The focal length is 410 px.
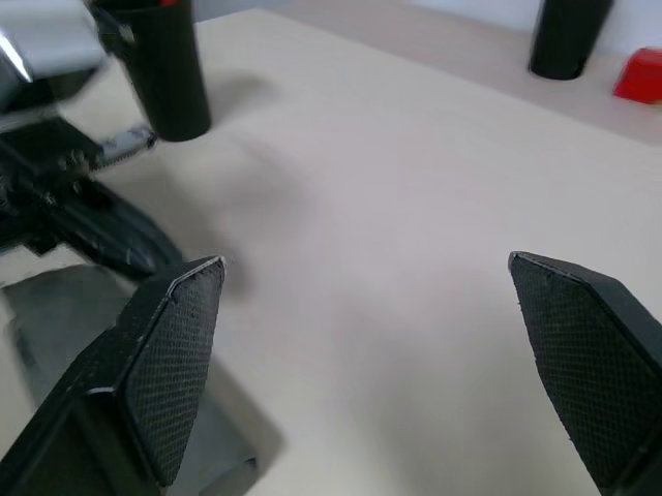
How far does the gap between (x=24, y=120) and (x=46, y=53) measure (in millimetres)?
40

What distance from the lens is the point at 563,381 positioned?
77 mm

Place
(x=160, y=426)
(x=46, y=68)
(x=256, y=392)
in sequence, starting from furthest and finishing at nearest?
(x=256, y=392), (x=46, y=68), (x=160, y=426)

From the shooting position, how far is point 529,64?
0.50m

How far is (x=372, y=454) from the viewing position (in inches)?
7.44

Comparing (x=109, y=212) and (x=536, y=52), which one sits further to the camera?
(x=536, y=52)

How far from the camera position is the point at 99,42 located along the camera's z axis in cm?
17.5

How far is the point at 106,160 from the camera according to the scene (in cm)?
21.5

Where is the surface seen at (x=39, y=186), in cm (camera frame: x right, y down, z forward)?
(-12.5, -2.6, 17.6)

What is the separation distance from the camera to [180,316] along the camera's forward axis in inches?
2.89

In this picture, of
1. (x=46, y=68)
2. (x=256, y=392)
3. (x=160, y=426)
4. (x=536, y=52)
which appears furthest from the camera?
(x=536, y=52)

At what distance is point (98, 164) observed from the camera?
0.673 feet

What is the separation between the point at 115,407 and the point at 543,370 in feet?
0.26

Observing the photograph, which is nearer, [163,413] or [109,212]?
[163,413]

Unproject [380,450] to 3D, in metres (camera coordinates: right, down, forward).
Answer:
(0.025, 0.096, 0.190)

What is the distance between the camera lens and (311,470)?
18.8 centimetres

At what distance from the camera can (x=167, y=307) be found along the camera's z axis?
2.72 inches

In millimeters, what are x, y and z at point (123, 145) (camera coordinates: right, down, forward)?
(-118, -59, 236)

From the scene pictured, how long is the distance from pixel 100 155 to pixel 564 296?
0.21 m

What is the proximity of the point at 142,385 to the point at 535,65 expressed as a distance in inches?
22.26

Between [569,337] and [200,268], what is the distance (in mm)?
75
